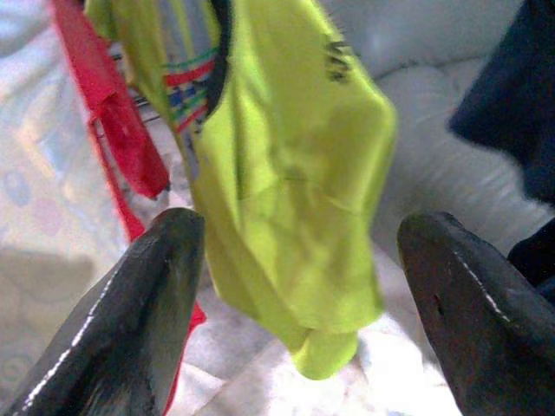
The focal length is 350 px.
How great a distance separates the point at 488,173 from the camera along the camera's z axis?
53.3 centimetres

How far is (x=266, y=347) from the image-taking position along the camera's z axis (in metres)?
0.782

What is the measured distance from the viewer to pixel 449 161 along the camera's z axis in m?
0.564

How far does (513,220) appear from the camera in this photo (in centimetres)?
50.0

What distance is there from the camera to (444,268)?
0.252 ft

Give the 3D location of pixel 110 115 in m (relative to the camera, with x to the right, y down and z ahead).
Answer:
(-0.171, -0.093, 0.351)

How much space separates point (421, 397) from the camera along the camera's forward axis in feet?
2.356

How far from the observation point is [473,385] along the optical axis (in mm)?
68

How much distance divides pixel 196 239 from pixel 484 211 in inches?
21.49

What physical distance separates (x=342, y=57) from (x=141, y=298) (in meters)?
0.191

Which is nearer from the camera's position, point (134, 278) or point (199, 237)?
point (134, 278)

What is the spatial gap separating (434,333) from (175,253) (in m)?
0.062

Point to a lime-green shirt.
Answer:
[296,190]

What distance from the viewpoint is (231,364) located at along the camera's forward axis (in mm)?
760

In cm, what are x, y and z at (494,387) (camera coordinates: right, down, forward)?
(3.8, 3.2, 6.2)

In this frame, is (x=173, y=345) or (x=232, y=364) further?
(x=232, y=364)

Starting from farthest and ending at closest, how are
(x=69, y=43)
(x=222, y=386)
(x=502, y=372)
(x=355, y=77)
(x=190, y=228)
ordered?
(x=222, y=386), (x=69, y=43), (x=355, y=77), (x=190, y=228), (x=502, y=372)
